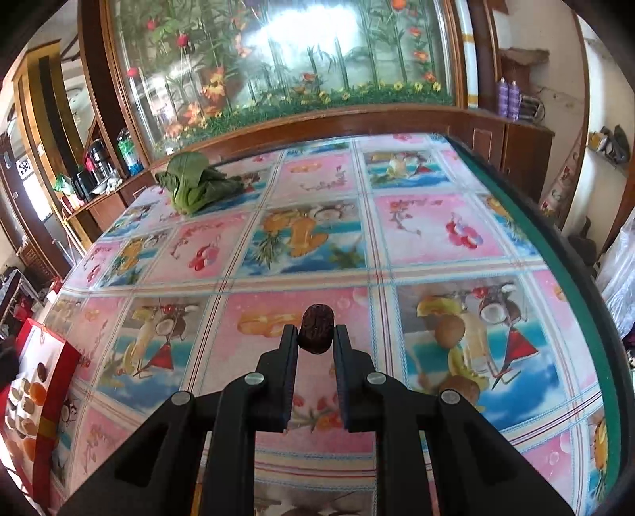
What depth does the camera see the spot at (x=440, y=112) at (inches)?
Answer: approx. 35 in
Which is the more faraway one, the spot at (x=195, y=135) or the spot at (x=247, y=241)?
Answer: the spot at (x=195, y=135)
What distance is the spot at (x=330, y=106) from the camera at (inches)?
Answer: approx. 39 in
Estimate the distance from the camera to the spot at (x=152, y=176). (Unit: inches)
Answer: approx. 46 in
